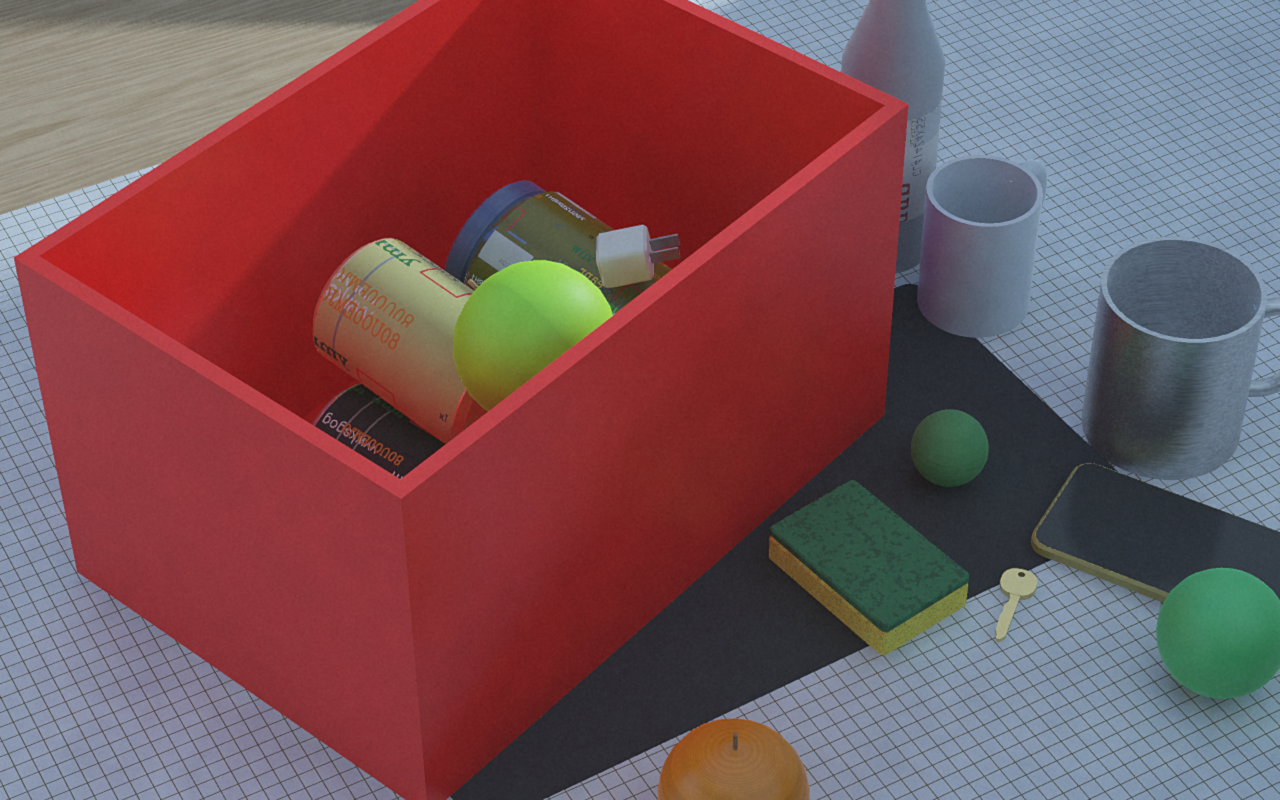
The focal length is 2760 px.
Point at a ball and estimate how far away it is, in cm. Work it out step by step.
Location: (949, 448)
Opposite edges: (922, 475), (976, 421)
Size in pixels = sqrt((976 - 922)^2 + (475 - 421)^2) = 76 px
Actual size: about 4.2 cm
Distance from the camera = focal length * actual size / size in pixels = 2760 * 4.2 / 76 = 152.5 cm
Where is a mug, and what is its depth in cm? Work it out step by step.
Location: (980, 244)
Opposite edges: (971, 336), (989, 155)
Size in pixels = sqrt((989 - 971)^2 + (336 - 155)^2) = 182 px
Actual size: about 10.7 cm
Distance from the camera = focal length * actual size / size in pixels = 2760 * 10.7 / 182 = 162.3 cm
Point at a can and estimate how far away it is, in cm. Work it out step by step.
Location: (398, 333)
Opposite edges: (374, 392), (455, 279)
Size in pixels = sqrt((455 - 374)^2 + (392 - 279)^2) = 139 px
Actual size: about 7.3 cm
Distance from the camera = focal length * actual size / size in pixels = 2760 * 7.3 / 139 = 144.9 cm
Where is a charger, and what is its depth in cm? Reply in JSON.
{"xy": [632, 255], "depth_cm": 143.5}
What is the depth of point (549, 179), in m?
1.65
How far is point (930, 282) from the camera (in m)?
1.62
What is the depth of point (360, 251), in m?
1.44
